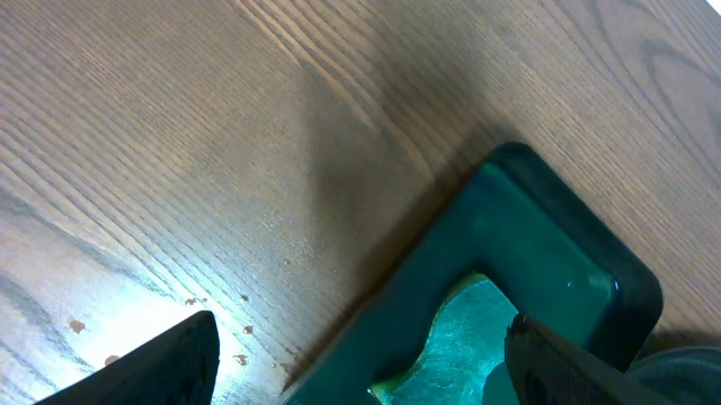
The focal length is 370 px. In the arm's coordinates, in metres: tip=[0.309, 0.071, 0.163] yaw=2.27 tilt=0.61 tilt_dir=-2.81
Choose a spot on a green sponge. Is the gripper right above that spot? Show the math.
Green sponge: at (456, 375)
Spot straight below the gripper: (303, 275)
Gap right in the picture: about 0.104 m
Gap up in the picture: about -0.066 m
Picture right, in the arm's axes = (cos(yaw), sin(yaw)) = (cos(2.27), sin(2.27)) = (-0.644, 0.765)
Picture up, in the arm's axes = (-sin(yaw), cos(yaw)) = (-0.765, -0.644)
Move = gap right * picture right + gap up * picture up = 0.104 * (-0.644, 0.765) + (-0.066) * (-0.765, -0.644) = (-0.016, 0.122) m
New position = tip + move = (0.309, 0.071) + (-0.016, 0.122) = (0.293, 0.193) m
Distance to move = sqrt((-0.016)^2 + 0.122^2) = 0.123 m
Lined up (within 0.02 m)? 0.123 >= 0.02, so no
